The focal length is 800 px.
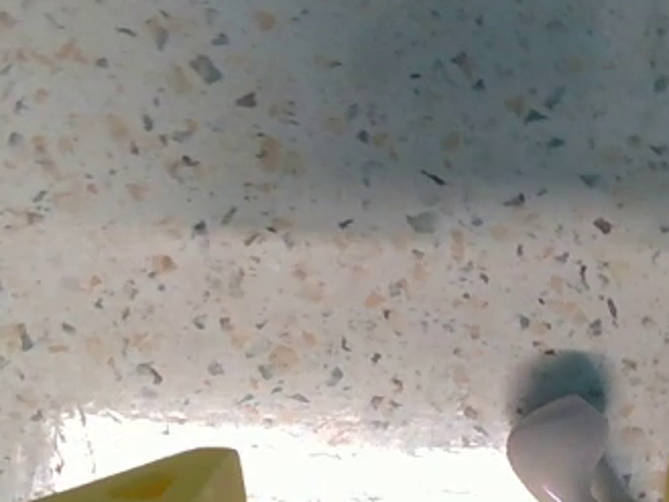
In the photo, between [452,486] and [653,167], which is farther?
[452,486]

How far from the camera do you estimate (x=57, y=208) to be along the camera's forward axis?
0.439 feet

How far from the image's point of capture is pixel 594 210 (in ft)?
0.38

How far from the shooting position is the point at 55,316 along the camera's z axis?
14.0 cm

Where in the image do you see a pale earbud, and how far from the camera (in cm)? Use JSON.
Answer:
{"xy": [572, 464], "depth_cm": 12.1}

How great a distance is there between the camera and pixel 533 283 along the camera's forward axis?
122 mm

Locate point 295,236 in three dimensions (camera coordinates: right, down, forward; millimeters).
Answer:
(-6, -2, 128)

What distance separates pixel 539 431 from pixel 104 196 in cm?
7.8

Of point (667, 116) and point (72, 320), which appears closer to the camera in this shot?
point (667, 116)

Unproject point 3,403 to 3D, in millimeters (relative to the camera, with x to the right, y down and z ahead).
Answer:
(-56, 26, 147)

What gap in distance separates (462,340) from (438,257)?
0.047 feet

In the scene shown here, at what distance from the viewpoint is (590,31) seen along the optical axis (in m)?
0.11

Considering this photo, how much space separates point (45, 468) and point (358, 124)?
0.08 meters

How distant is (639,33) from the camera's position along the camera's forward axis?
10.8 centimetres

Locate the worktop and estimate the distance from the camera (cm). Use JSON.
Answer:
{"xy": [401, 1], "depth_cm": 11.3}

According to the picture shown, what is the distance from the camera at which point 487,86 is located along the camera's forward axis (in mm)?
115

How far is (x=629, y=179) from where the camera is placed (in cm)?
11.5

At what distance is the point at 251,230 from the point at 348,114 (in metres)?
0.02

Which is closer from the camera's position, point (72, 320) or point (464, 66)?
point (464, 66)
